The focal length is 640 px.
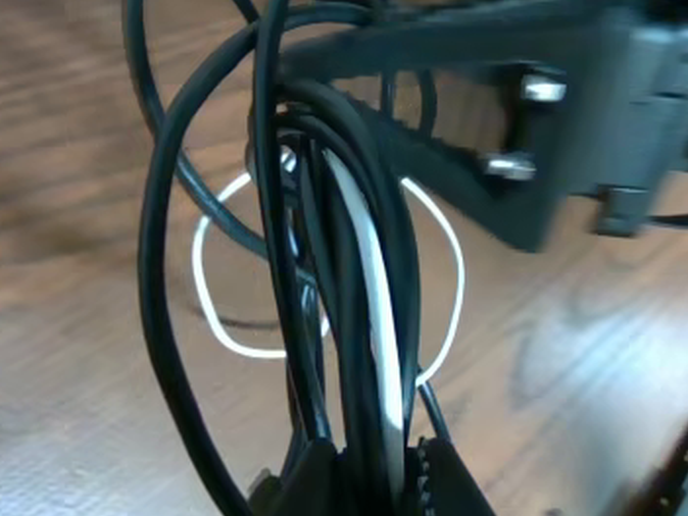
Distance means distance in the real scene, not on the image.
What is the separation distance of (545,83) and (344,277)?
78 mm

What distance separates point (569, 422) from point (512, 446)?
0.227ft

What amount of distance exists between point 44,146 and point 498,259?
301 millimetres

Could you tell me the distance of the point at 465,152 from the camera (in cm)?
16.2

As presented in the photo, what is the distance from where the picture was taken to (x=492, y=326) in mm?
444

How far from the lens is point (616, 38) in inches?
5.10

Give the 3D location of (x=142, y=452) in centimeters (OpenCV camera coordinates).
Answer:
(-9.1, 8.8, 29.5)

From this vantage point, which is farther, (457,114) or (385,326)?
(457,114)

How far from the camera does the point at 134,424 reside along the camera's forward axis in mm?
295

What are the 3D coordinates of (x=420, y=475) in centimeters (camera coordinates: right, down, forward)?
(1.0, 2.8, 8.3)

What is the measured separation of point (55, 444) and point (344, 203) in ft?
0.758

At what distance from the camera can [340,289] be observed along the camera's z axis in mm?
95

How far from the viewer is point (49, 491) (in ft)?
0.891

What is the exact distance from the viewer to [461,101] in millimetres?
166

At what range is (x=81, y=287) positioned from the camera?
0.288 metres

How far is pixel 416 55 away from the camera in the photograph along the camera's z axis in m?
0.144

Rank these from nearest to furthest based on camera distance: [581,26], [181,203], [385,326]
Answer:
[385,326] → [581,26] → [181,203]

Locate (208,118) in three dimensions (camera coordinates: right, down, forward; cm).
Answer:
(-7.0, -7.2, 33.5)

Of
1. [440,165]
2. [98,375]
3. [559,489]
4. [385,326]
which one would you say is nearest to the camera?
[385,326]

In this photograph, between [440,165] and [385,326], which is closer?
[385,326]

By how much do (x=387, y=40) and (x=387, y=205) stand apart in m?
0.064

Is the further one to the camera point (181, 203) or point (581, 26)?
point (181, 203)
